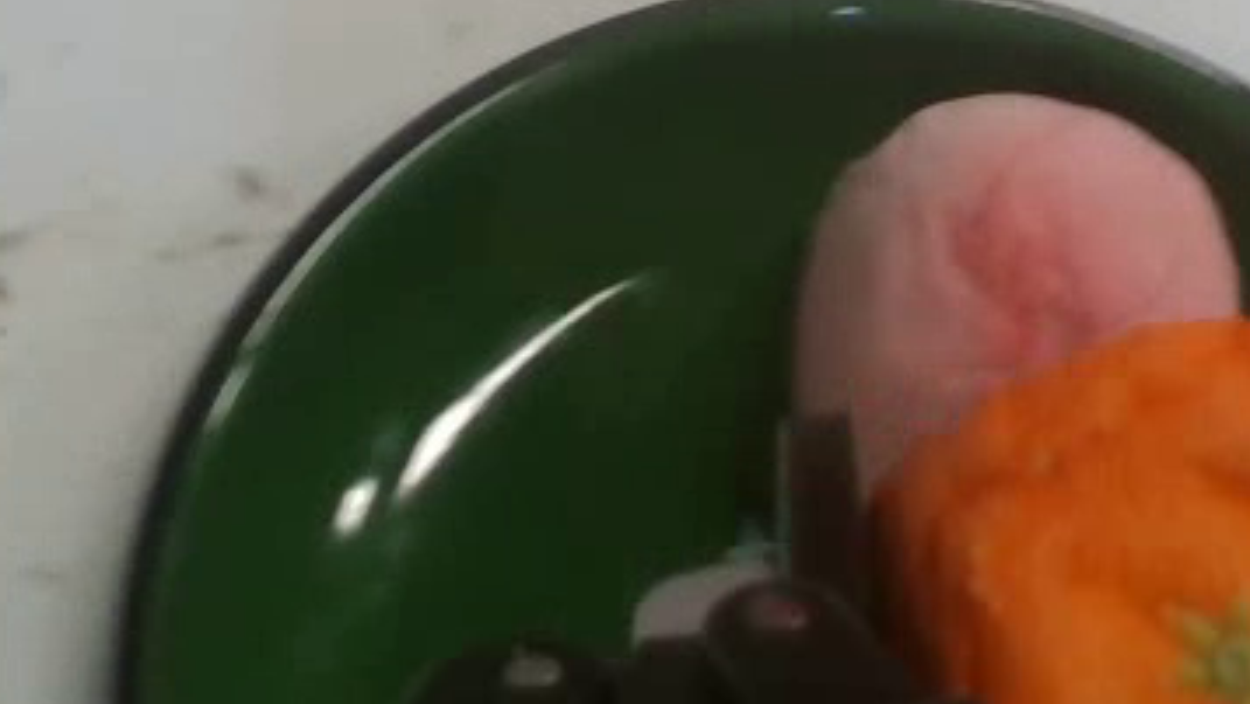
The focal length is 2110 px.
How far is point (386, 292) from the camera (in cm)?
33.5
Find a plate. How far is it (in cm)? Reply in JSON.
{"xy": [495, 404], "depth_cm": 34.4}
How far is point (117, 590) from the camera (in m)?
0.331
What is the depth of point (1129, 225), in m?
0.301
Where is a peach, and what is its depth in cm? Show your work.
Pixel: (1013, 264)
Endpoints: (797, 344), (1183, 161)
Size in the image = sqrt((1183 - 797)^2 + (344 - 161)^2) = 427 px
Physical size: about 6.4 cm
Depth = focal length * physical size / size in the image = 2110 * 6.4 / 427 = 31.6 cm
